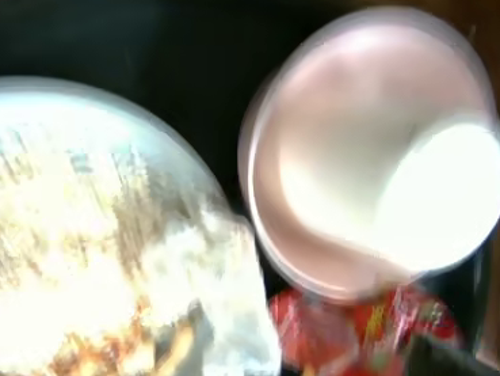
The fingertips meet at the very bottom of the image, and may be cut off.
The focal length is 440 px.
what's the forward distance to the pink bowl at (301, 148) from the fingertips along the gripper's axis
Measure in inches. Answer in JSON. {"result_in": 4.2}
Which way to the pink bowl at (301, 148) from the tool tip, left or right? Answer in JSON. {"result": "right"}
In the gripper frame, how far must I translate up or down so I'm aligned with the pink bowl at (301, 148) in inches? Answer in JSON. Positive means up. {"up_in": 0.4}
